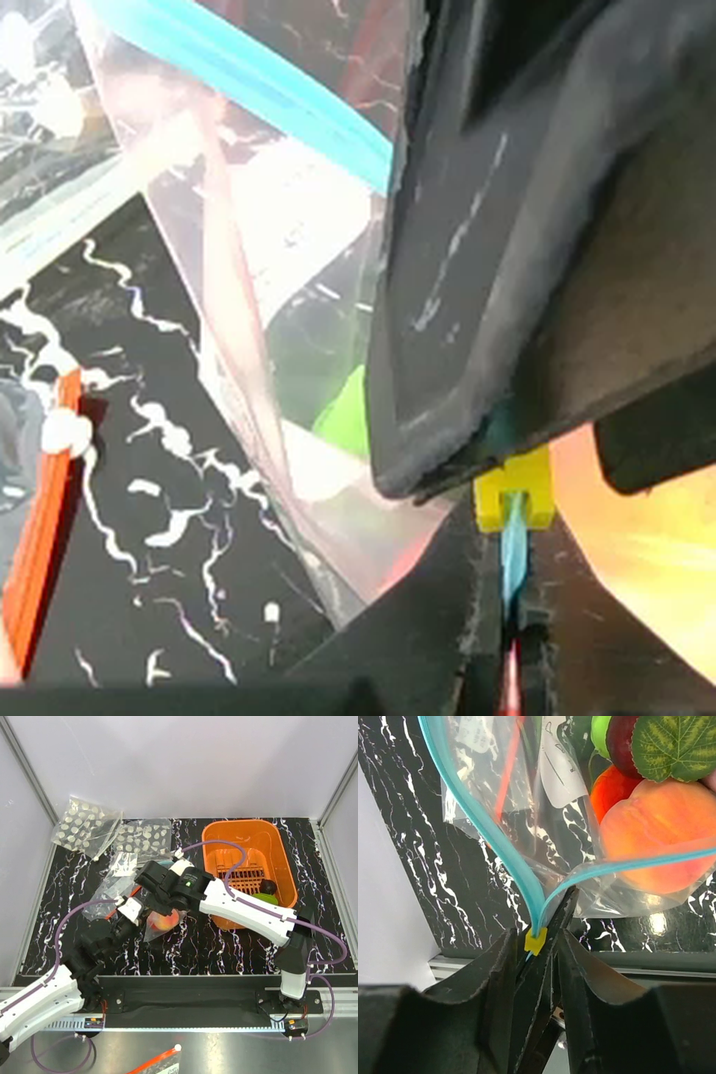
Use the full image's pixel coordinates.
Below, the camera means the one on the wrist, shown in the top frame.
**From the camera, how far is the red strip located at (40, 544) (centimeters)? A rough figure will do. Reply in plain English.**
About 37 cm.

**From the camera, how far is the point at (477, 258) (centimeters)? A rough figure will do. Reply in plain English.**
About 8 cm.

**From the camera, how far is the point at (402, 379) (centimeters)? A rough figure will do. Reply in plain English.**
About 9 cm.

